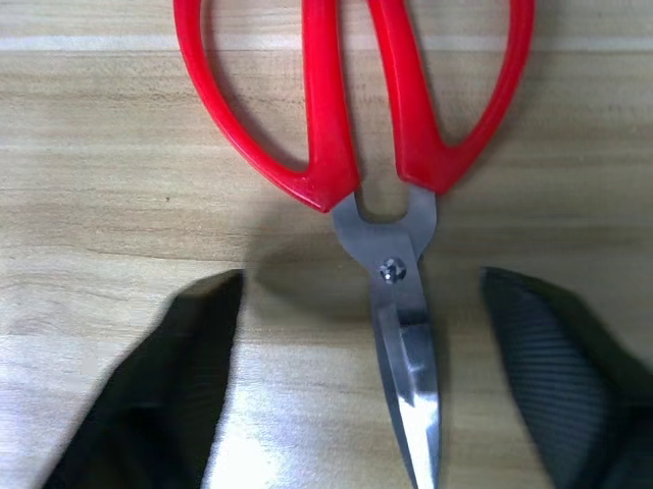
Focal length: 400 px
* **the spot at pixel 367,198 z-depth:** 0.108m
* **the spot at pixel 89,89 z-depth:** 0.119m
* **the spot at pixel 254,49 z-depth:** 0.116m
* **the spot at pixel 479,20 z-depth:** 0.110m
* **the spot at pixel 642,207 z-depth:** 0.104m
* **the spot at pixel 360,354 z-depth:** 0.104m
